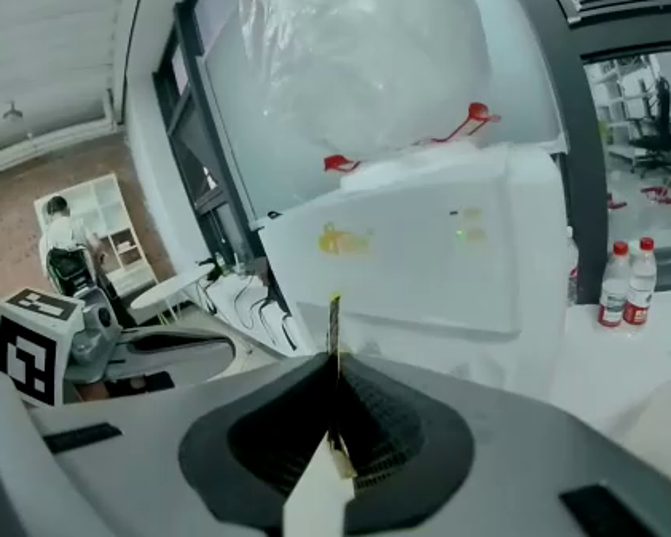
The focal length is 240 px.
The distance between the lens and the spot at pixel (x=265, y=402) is 7 centimetres.
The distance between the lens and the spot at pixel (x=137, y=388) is 14 centimetres.
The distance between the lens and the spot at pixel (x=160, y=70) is 176 centimetres.
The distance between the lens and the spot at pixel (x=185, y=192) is 220 centimetres.
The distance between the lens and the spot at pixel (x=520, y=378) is 15 centimetres.
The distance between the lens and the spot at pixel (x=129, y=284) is 250 centimetres.
